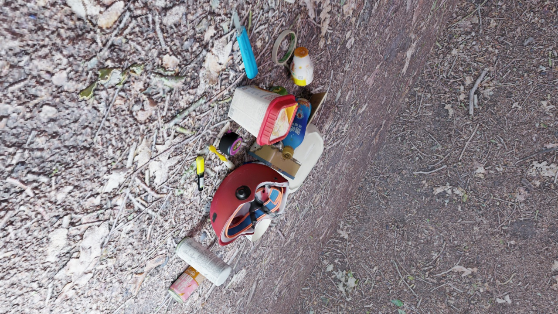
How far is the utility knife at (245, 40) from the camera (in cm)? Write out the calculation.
Edge pixels: (235, 9), (253, 78)
Physical span across the view ≈ 14.6 cm
Span in pixels = √((253 − 235)² + (78 − 9)²) = 71 px
Focal length ≈ 400 px
Depth = focal length × physical span / span in pixels = 400 × 14.6 / 71 = 82.3 cm
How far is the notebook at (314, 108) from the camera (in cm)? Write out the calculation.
Edge pixels: (325, 92), (293, 149)
Physical span across the view ≈ 20.2 cm
Span in pixels = √((325 − 293)² + (149 − 92)²) = 65 px
Depth = focal length × physical span / span in pixels = 400 × 20.2 / 65 = 124.3 cm
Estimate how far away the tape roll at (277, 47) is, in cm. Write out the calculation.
Edge pixels: (293, 31), (274, 63)
Physical span across the view ≈ 9.0 cm
Span in pixels = √((293 − 274)² + (63 − 31)²) = 37 px
Depth = focal length × physical span / span in pixels = 400 × 9.0 / 37 = 97.3 cm
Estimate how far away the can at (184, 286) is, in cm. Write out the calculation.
Edge pixels: (197, 271), (173, 298)
Physical span across the view ≈ 10.3 cm
Span in pixels = √((197 − 173)² + (298 − 271)²) = 36 px
Depth = focal length × physical span / span in pixels = 400 × 10.3 / 36 = 114.4 cm
